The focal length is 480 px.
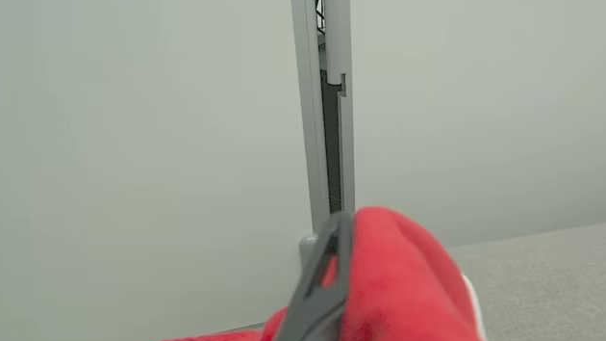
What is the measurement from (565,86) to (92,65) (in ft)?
2.29

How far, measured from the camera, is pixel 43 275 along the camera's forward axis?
721mm

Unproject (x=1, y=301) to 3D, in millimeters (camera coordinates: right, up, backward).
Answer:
(-443, -194, -726)

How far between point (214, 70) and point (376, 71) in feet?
0.74

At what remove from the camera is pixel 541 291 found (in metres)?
0.42

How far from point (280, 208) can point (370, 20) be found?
31.0 cm

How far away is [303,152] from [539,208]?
46.8 cm

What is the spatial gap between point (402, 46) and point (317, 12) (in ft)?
0.42

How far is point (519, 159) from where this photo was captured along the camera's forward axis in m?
0.78

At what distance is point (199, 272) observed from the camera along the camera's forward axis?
76.7cm

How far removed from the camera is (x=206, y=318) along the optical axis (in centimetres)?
80.4

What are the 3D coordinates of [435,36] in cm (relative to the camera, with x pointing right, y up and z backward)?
(19.0, 19.4, -67.3)

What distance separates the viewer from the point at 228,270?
77.6 cm

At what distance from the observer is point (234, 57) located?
0.65 metres

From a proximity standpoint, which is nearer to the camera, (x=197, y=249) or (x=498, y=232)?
(x=197, y=249)

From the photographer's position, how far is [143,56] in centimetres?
62.7

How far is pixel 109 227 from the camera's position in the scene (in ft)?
2.33

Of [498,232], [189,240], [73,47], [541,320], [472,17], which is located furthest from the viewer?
[498,232]

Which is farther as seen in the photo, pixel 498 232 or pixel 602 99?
pixel 498 232

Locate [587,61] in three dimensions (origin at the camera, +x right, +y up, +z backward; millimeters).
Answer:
(462, 181, -725)

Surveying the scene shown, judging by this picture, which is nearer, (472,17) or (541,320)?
(541,320)

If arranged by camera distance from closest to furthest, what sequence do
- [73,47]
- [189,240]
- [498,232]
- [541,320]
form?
[541,320]
[73,47]
[189,240]
[498,232]

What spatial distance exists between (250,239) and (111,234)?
0.20 metres
